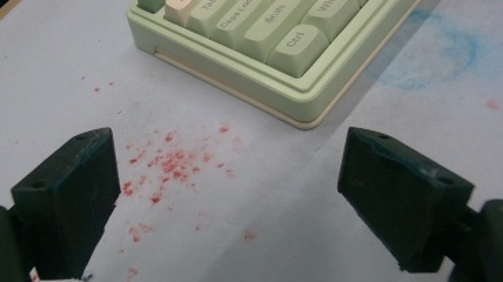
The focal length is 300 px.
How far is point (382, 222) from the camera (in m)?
0.084
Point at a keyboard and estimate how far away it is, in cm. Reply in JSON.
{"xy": [283, 51], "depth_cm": 12.8}
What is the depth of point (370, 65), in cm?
14.4
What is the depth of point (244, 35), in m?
0.140
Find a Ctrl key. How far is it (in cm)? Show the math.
Pixel: (303, 44)
Edge pixels: (284, 39), (312, 63)
Apparent size = sqrt((312 - 284)**2 + (63 - 39)**2) = 37 px
Real size ~ 1.6 cm
Distance from the camera = focal length * real size / apparent size = 300 * 1.6 / 37 = 13.0 cm
